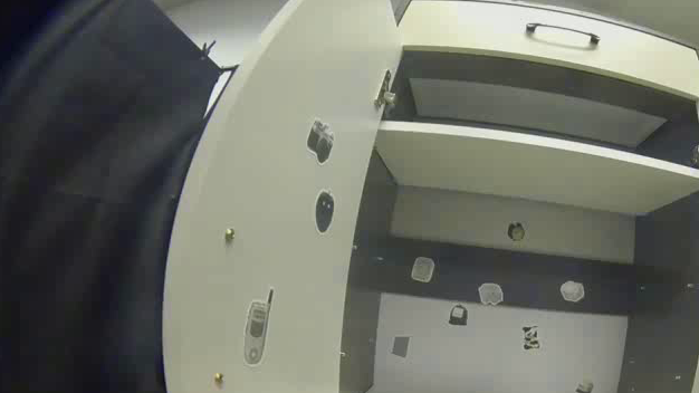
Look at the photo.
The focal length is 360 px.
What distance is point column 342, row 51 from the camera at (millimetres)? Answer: 337 mm
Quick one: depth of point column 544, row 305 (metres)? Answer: 0.577 m
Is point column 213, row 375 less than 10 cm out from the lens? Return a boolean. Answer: false
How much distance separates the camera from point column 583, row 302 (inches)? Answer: 21.7 in
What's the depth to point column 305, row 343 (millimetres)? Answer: 311 mm
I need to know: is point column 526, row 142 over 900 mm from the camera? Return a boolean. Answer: false
